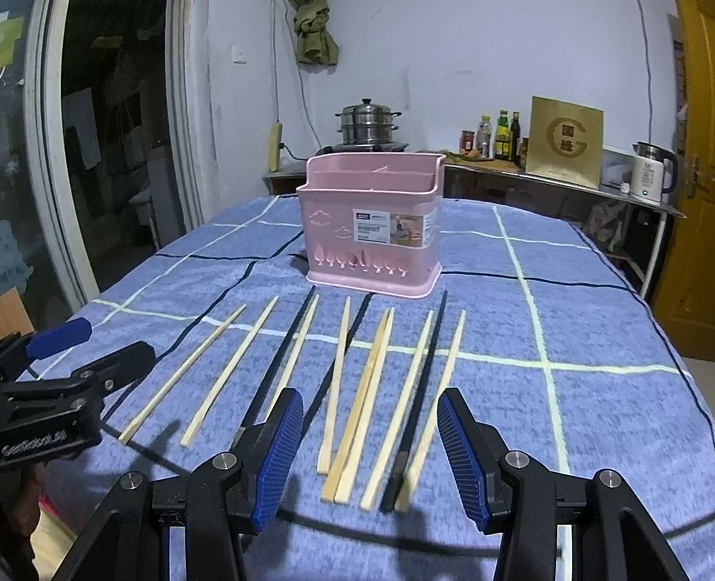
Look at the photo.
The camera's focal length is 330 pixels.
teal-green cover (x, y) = no teal-green cover visible
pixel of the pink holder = (375, 223)
